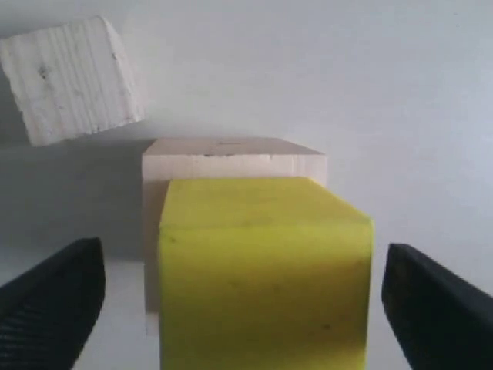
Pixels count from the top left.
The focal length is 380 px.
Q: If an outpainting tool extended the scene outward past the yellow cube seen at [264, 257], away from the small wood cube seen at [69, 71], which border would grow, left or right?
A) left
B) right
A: B
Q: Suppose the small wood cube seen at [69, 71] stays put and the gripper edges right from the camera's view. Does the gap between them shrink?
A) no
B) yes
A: A
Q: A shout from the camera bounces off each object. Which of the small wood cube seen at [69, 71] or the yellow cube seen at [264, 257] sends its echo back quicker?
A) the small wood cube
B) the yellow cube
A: B
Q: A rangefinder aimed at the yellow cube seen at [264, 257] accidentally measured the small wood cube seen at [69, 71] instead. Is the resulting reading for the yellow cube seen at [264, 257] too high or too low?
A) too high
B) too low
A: A
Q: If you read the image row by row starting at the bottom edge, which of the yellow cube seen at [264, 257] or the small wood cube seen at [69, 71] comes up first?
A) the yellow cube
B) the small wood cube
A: A
